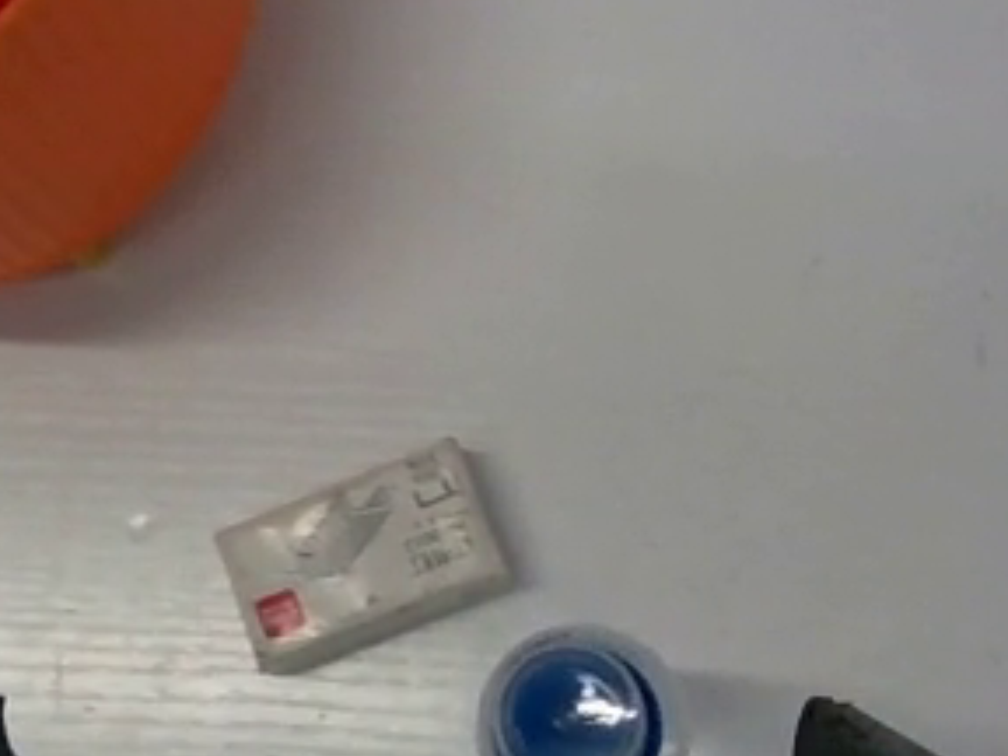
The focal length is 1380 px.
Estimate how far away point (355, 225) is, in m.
0.30
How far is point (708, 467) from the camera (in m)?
0.28
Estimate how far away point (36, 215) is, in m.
0.26
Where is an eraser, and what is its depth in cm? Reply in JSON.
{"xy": [369, 565], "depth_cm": 27.4}
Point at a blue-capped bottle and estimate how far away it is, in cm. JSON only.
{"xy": [572, 722], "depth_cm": 15.9}
